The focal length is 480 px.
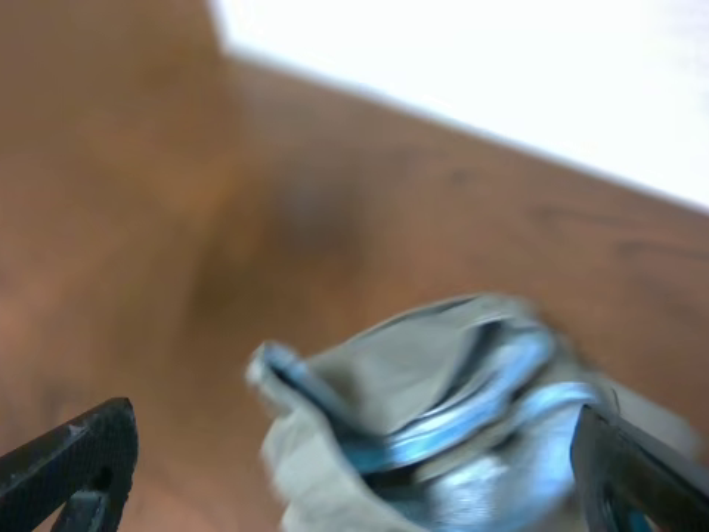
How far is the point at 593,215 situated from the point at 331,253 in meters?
0.274

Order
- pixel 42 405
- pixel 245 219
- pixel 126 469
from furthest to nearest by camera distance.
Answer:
1. pixel 245 219
2. pixel 42 405
3. pixel 126 469

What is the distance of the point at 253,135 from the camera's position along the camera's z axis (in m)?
0.663

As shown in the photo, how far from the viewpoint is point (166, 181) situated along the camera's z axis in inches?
24.13

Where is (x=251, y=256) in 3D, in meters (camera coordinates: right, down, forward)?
(-0.108, -0.010, 0.507)

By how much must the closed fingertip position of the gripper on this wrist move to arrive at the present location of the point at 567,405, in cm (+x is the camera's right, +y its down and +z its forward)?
(10.9, 3.7, 14.8)

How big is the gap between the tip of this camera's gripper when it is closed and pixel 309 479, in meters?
0.168

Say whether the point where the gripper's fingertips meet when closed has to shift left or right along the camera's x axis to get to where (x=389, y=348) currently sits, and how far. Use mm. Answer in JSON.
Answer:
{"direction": "right", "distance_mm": 24}

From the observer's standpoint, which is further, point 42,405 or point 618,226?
point 618,226

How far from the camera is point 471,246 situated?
485 mm

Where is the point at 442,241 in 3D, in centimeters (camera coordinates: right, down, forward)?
(9.0, -2.5, 49.2)

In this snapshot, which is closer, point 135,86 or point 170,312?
point 170,312

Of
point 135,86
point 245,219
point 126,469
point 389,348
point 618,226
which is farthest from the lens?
point 135,86

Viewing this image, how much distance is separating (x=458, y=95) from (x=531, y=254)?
0.916 feet

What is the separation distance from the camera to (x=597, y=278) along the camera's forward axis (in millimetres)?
442

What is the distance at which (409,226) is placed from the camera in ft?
1.678

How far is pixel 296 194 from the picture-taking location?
22.33 inches

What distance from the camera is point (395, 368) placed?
0.311 metres

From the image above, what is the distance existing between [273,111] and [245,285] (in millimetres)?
327

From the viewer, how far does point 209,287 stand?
0.485 metres

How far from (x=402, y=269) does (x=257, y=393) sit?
180mm

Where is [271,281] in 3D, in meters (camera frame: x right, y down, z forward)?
(-0.083, 0.015, 0.480)

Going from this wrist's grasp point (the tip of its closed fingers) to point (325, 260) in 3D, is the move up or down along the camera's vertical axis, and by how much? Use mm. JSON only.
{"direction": "up", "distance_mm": 40}

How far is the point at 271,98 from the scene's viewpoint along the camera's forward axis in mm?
724

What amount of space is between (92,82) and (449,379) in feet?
2.678

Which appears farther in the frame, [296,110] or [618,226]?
[296,110]

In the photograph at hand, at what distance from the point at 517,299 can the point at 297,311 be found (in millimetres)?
203
